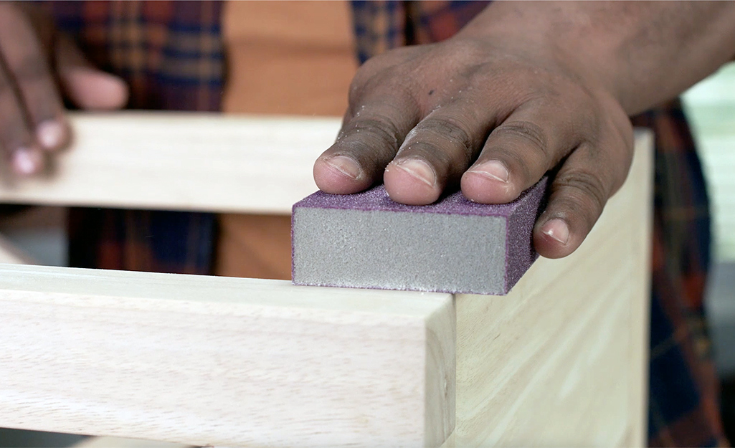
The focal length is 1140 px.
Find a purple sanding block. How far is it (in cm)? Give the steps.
Position in the image: (413, 241)
Endpoints: (292, 241), (532, 244)
Size in the image = √((532 - 292)² + (244 - 241)²) = 240 px
Real size ≈ 7.7 cm
Depth = focal length · real size / size in the image = 1140 · 7.7 / 240 = 36.6 cm
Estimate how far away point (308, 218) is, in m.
0.369
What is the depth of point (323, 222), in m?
0.368
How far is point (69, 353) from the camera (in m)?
0.363
